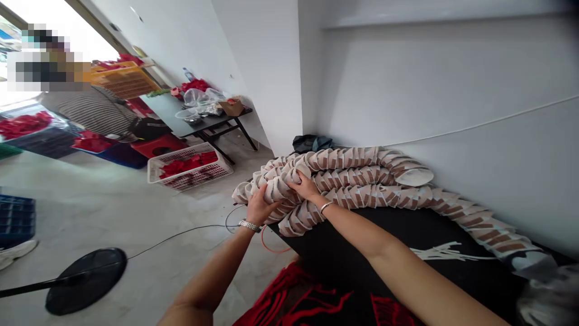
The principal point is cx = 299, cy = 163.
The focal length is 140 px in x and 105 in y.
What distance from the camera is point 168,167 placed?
58.81 inches

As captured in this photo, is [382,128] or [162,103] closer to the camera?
[382,128]

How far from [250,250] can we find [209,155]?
1.318 m

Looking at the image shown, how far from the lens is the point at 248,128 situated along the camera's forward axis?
5.323 ft

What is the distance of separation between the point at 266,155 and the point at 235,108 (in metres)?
0.750

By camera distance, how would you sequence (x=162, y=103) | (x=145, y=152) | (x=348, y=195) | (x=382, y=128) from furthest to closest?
(x=145, y=152)
(x=162, y=103)
(x=382, y=128)
(x=348, y=195)

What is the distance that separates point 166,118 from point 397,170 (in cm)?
167.7

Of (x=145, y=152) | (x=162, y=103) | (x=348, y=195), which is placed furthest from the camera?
(x=145, y=152)

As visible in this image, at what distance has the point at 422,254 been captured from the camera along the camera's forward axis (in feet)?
1.641

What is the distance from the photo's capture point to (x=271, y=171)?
57.5 centimetres

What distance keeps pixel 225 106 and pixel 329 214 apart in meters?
1.126

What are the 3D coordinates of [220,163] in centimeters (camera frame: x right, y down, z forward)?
(-77.0, -0.3, 139.4)

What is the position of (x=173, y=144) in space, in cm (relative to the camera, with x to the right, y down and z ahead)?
(-142.1, -28.2, 161.5)

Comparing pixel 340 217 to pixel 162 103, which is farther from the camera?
pixel 162 103

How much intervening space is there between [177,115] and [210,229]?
130.5 centimetres

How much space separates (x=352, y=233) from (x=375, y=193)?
310 millimetres

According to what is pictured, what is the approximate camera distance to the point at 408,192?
558 millimetres

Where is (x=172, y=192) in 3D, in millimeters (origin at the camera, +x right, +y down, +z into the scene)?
(-1334, 413, 1500)

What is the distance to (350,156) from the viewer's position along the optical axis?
1.968 feet

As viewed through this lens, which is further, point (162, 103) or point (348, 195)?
point (162, 103)

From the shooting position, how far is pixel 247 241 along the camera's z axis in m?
0.354

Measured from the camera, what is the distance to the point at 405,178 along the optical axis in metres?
0.601

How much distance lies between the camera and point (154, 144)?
5.014 feet
